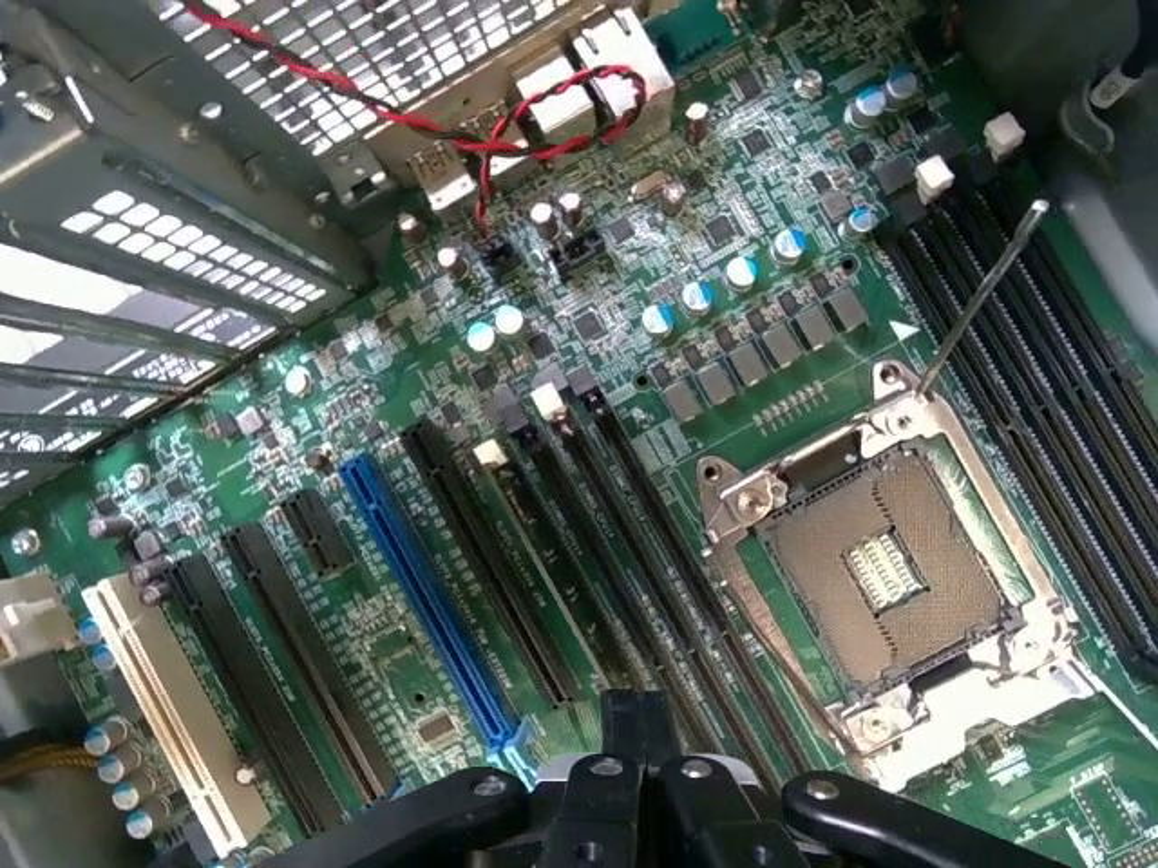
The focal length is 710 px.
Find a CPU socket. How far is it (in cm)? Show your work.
Location: (887, 570)
Opposite edges: (808, 441), (975, 734)
Span in the image = √((975 - 808)² + (734 - 441)²) = 337 px
Actual span ≈ 8.9 cm
Depth = focal length × actual span / span in the image = 710 × 8.9 / 337 = 18.8 cm
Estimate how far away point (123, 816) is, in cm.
21.5
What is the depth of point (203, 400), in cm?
21.6
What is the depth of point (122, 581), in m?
0.205
